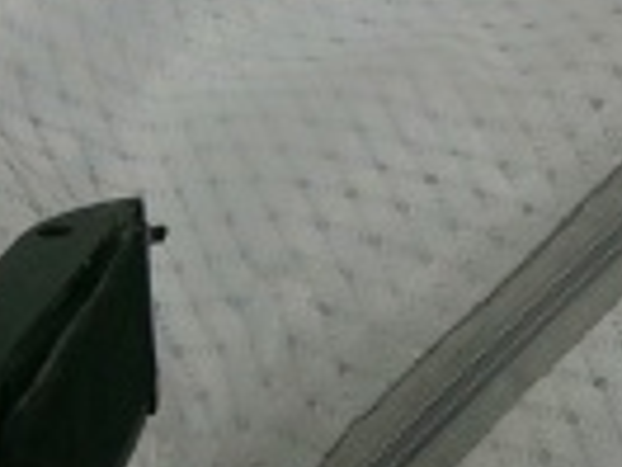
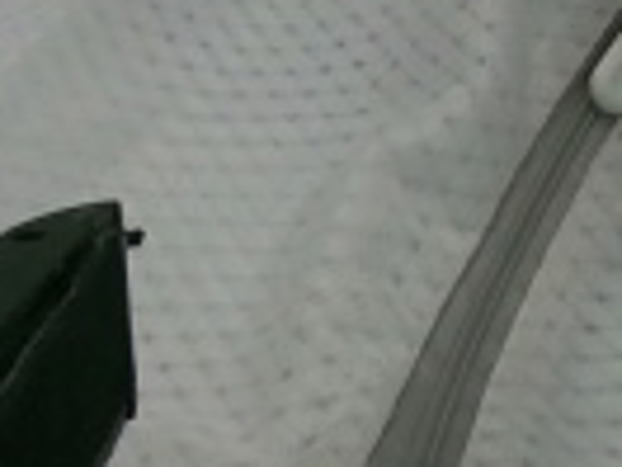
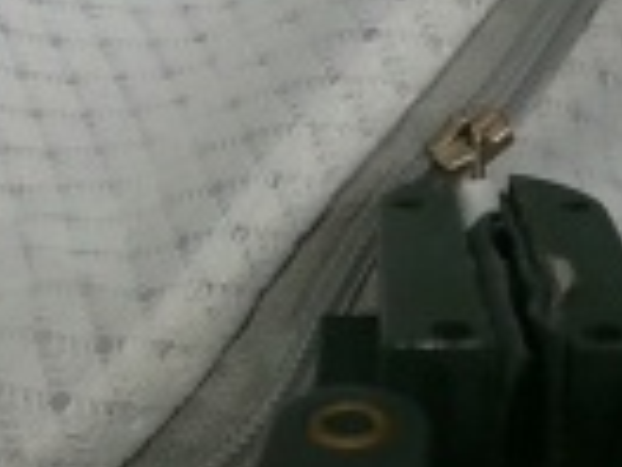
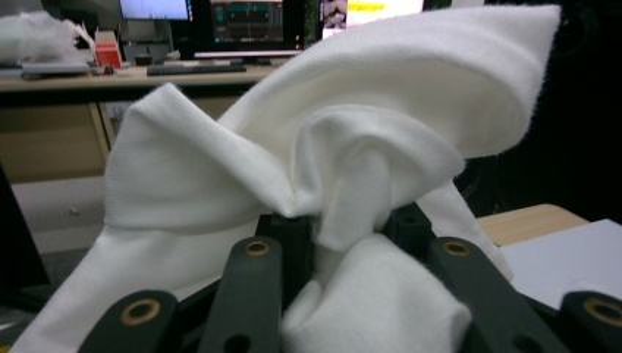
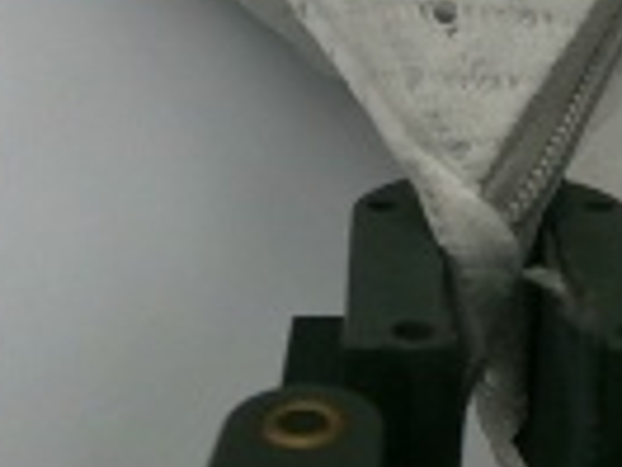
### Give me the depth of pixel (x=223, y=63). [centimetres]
22.6 centimeters

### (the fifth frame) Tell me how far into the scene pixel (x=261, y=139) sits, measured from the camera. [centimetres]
21.2 centimeters

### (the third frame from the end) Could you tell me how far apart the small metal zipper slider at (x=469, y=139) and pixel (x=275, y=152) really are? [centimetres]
2.3 centimeters

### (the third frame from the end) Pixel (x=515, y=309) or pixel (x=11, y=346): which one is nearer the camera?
pixel (x=515, y=309)

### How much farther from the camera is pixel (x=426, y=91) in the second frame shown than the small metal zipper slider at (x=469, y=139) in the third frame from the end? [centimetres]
8.7 centimeters

